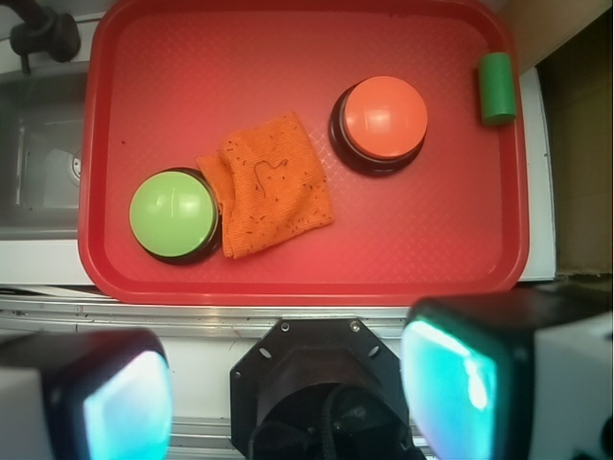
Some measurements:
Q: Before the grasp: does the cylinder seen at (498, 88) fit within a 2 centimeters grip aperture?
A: no
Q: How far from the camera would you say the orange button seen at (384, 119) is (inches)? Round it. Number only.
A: 10
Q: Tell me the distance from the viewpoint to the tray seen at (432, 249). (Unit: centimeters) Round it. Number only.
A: 29
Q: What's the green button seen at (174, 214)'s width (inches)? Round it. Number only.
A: 3
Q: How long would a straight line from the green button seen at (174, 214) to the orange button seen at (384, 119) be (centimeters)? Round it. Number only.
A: 19
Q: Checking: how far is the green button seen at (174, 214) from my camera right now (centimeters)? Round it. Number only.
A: 25
